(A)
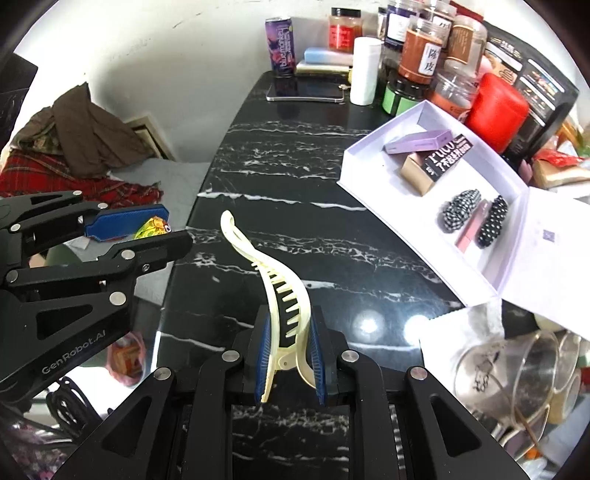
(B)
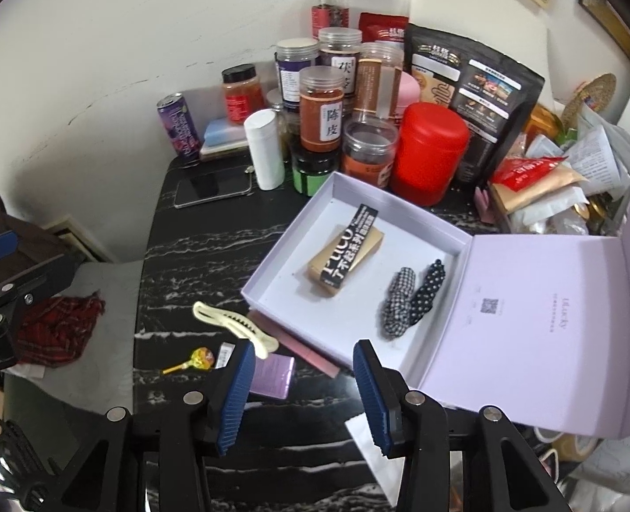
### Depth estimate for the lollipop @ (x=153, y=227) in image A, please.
The depth is 120 millimeters.

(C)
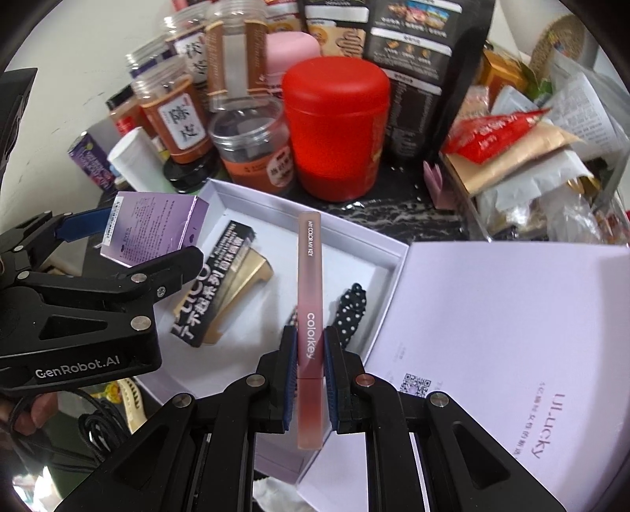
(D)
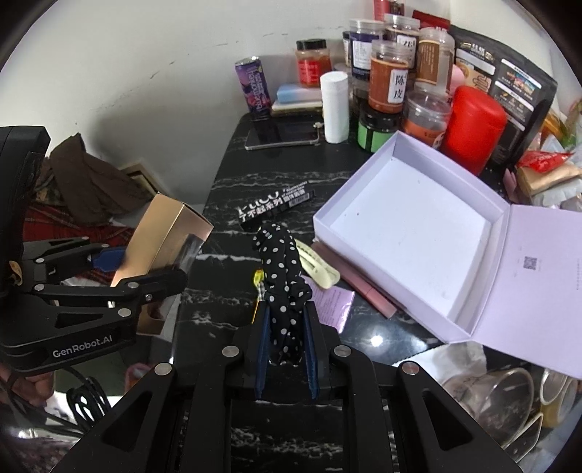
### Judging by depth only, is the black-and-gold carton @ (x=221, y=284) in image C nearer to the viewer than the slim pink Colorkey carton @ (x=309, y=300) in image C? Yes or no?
no

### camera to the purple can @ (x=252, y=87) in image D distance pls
Maybe 387 millimeters.

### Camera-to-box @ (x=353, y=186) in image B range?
Roughly 384 millimeters from the viewpoint.

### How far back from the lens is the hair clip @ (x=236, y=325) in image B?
Looks like 305 millimeters.

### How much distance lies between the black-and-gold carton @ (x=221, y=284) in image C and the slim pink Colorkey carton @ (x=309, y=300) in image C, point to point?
Roughly 103 millimeters.

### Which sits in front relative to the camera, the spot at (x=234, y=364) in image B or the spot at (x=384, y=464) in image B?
The spot at (x=234, y=364) in image B is nearer.

